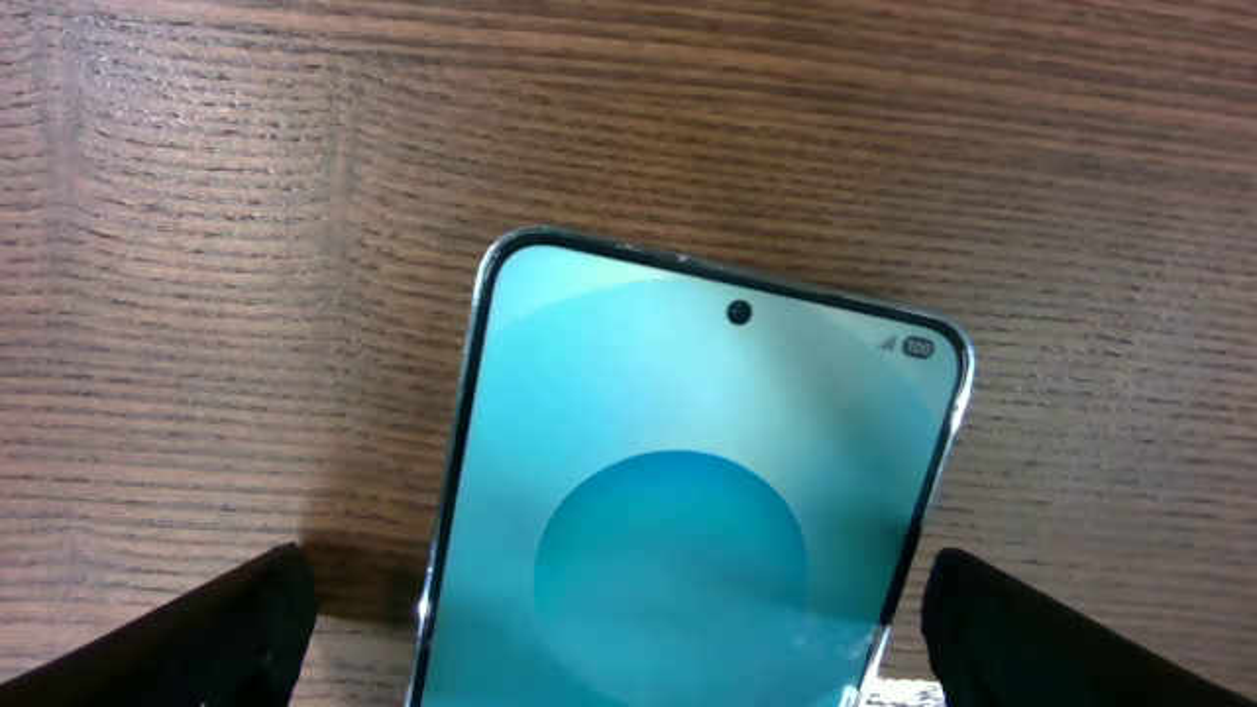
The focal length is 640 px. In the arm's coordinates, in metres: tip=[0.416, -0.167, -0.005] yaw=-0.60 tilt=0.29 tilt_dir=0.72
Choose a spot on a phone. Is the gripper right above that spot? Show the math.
Phone: at (710, 413)
Going straight down, the gripper lands at: (622, 580)
Gap right in the image: about 0.011 m
Gap up in the image: about 0.026 m
Image right, in the arm's axes = (cos(yaw), sin(yaw)) = (cos(-0.60), sin(-0.60)) = (0.825, -0.565)
Image up, in the arm's axes = (-sin(yaw), cos(yaw)) = (0.565, 0.825)
Move = gap right * image right + gap up * image up = 0.011 * (0.825, -0.565) + 0.026 * (0.565, 0.825) = (0.024, 0.015) m
Target = tip + move = (0.416, -0.167) + (0.024, 0.015) = (0.440, -0.152) m
Distance to move = sqrt(0.024^2 + 0.015^2) = 0.028 m
Lined up (within 0.02 m)? 0.028 >= 0.02, so no
